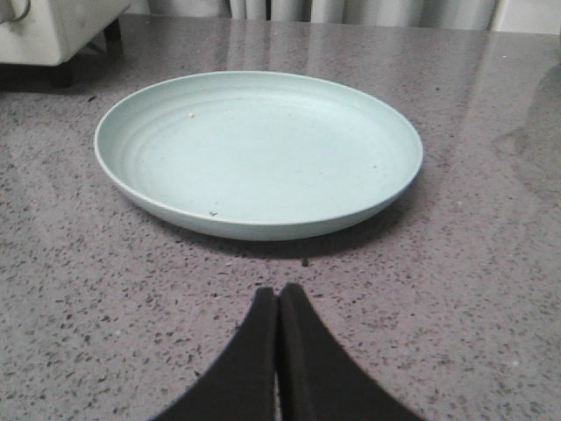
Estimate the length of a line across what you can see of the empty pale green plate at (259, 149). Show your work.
True size ≈ 18.6 cm
Opposite edges: (95, 156), (422, 156)
Apparent size = 422 - 95 = 327 px
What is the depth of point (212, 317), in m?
0.186
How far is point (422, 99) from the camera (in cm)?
40.1
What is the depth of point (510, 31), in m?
0.650
